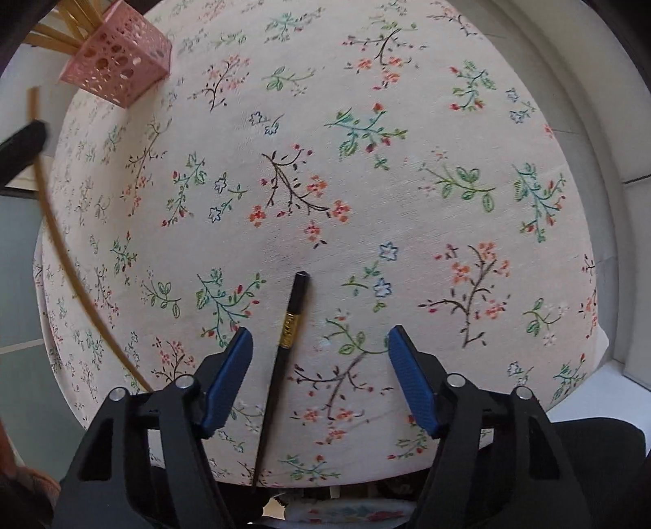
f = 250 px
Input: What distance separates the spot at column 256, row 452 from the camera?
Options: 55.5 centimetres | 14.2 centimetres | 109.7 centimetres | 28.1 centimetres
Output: 14.2 centimetres
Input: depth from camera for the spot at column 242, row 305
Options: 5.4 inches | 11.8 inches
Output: 5.4 inches
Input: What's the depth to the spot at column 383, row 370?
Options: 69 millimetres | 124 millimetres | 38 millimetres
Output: 124 millimetres
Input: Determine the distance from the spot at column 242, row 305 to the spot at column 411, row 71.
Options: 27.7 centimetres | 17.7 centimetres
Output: 17.7 centimetres
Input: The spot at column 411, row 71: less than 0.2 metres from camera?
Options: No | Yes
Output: Yes
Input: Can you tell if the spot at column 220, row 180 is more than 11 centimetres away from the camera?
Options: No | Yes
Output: Yes
